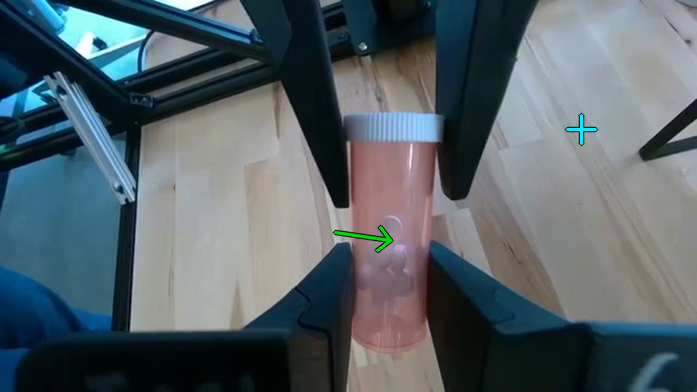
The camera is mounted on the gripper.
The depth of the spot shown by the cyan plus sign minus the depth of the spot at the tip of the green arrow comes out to 24.1 cm.
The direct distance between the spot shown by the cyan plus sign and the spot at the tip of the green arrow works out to 32.5 cm.
